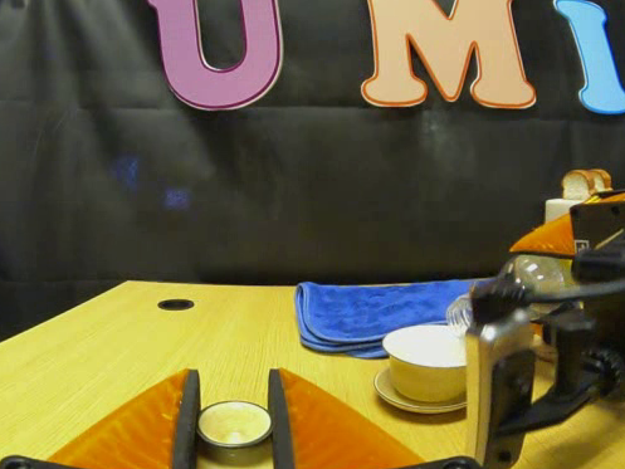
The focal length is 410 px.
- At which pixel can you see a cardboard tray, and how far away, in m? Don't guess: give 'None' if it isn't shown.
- None
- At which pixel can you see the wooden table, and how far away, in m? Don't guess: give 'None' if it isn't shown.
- (x=38, y=380), 0.265 metres
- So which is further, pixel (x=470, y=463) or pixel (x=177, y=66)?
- Pixel (x=177, y=66) sits farther back.
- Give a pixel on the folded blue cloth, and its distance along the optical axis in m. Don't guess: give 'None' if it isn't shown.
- (x=369, y=311), 0.480 metres
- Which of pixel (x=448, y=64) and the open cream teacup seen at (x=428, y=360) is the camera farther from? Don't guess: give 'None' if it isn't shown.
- Pixel (x=448, y=64).
